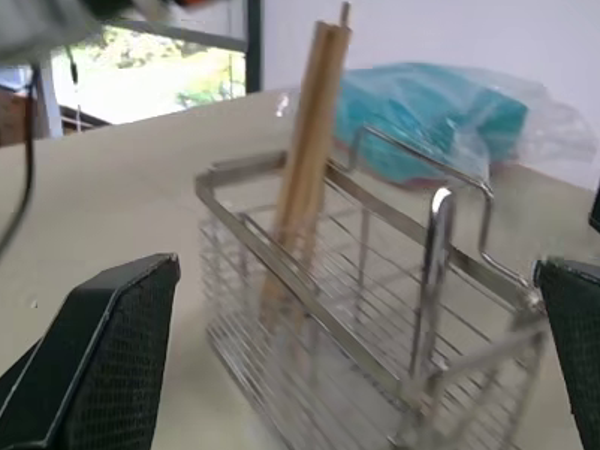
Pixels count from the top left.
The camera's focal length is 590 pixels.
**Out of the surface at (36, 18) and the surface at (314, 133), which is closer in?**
the surface at (36, 18)

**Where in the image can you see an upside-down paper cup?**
not in the image

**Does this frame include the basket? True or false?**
true

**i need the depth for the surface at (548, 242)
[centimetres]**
57.7 cm

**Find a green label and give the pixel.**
not in view

